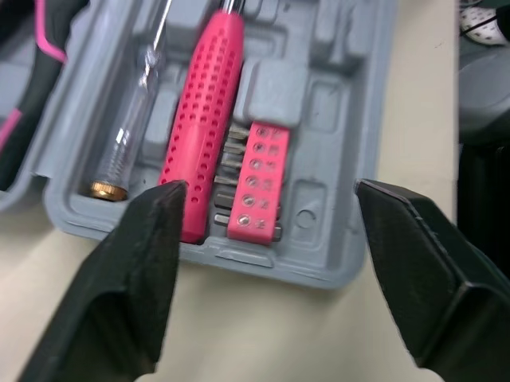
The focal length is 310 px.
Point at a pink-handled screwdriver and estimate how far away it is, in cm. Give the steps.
Position in the image: (203, 119)
Edge pixels: (176, 113), (228, 124)
Span in pixels = √((228 − 176)² + (124 − 113)²) = 53 px
Actual span ≈ 2.2 cm
Depth = focal length × actual span ÷ span in pixels = 310 × 2.2 ÷ 53 = 12.9 cm
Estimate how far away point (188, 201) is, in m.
0.118
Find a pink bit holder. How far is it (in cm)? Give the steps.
Position in the image: (256, 179)
Edge pixels: (248, 242), (272, 125)
Span in pixels = √((272 − 248)² + (242 − 125)²) = 119 px
Actual span ≈ 4.8 cm
Depth = focal length × actual span ÷ span in pixels = 310 × 4.8 ÷ 119 = 12.5 cm
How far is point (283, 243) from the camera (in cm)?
13.1
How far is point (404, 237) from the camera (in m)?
0.071
